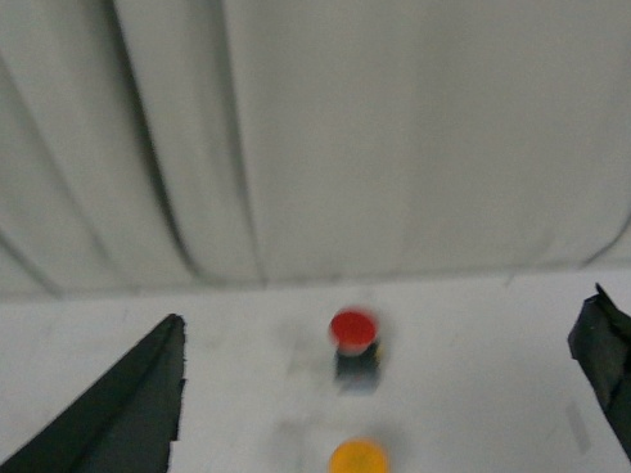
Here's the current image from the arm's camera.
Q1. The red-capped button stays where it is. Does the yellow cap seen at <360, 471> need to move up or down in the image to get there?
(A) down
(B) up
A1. B

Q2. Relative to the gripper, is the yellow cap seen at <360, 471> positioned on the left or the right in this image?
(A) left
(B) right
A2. B

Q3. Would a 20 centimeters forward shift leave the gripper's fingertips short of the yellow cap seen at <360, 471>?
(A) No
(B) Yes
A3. A

